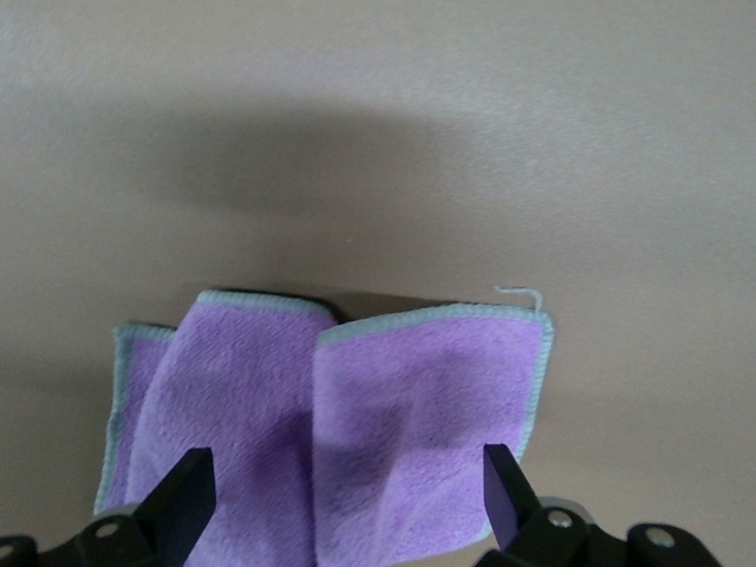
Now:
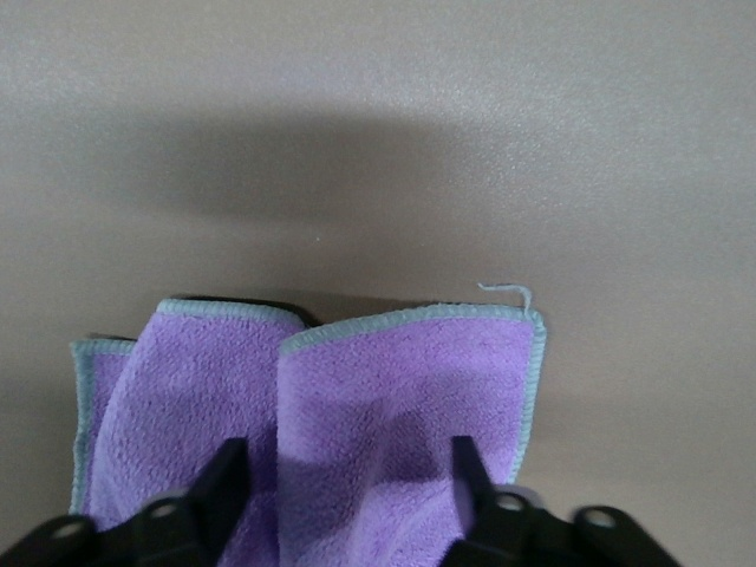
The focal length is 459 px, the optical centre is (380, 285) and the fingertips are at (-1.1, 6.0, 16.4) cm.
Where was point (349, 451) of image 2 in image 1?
[380, 434]
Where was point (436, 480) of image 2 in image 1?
[451, 463]
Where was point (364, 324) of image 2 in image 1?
[395, 320]
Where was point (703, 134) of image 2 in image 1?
[702, 159]
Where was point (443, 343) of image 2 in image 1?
[461, 339]
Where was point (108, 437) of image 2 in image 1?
[152, 417]
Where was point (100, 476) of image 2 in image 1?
[142, 453]
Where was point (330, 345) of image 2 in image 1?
[366, 338]
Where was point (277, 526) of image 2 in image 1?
[314, 498]
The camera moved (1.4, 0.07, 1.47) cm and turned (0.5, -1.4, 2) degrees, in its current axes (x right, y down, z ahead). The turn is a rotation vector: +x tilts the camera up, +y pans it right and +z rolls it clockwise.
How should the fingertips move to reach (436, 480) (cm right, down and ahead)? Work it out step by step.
In image 1: (451, 463)
Lens distortion: small
With the camera's turn undone = (451, 463) rotated by (-0.5, 1.4, -2) degrees = (469, 466)
Disparity in x = 469 − 436 = 33 px
Pixels from centre = 469 − 380 = 89 px
Depth = (focal length × move right − pixels from centre × move ahead) ÷ disparity = (459 × 1.4 − 89 × 1.47) ÷ 33 = (642.6 − 130.83) ÷ 33 = 511.77 ÷ 33 = 15.5 cm
Right of the camera = (x − centre x) × depth ÷ focal length = (436 − 380) × 15.5 ÷ 459 = 1.9 cm
Down from the camera = (y − centre y) × depth ÷ focal length = (480 − 285) × 15.5 ÷ 459 = 6.6 cm
Offset = (right, down, depth) − fingertips = (1.9, 6.6, 15.5) − (-1.1, 6.0, 16.4) = (3.0, 0.6, -0.9) cm
Between the fingers? maybe
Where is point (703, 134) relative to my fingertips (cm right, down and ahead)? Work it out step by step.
In image 1: (702, 159)
Lens distortion: small
With the camera's turn undone = (702, 159) rotated by (-0.5, 1.4, -2) degrees = (714, 150)
Disparity in y = 150 − 134 = 16 px
Pixels from centre = 150 − 285 = -135 px
Depth = (focal length × move down − pixels from centre × move ahead) ÷ disparity = (459 × 0.07 − (-135) × 1.47) ÷ 16 = (32.13 − (-198.45)) ÷ 16 = 230.58 ÷ 16 = 14.4 cm
Right of the camera ≈ 10.3 cm
Down from the camera ≈ -4.8 cm
Offset = (right, down, depth) − fingertips = (10.3, -4.8, 14.4) − (-1.1, 6.0, 16.4) = (11.4, -10.8, -2.0) cm
Between the fingers? no
